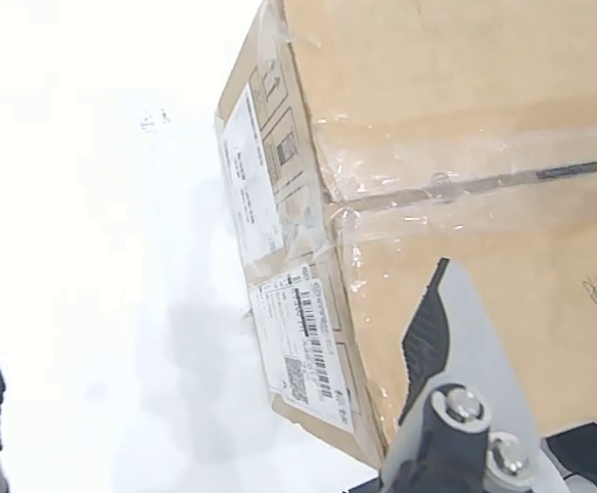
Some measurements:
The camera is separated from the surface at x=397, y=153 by twenty-five centimetres.
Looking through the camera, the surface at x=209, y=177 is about thirty-eight centimetres away.
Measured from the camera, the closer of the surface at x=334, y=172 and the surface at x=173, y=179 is the surface at x=334, y=172.
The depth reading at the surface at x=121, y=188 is thirty-five centimetres.
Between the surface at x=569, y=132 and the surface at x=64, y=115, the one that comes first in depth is the surface at x=569, y=132.
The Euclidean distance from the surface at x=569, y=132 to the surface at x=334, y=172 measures fourteen centimetres.
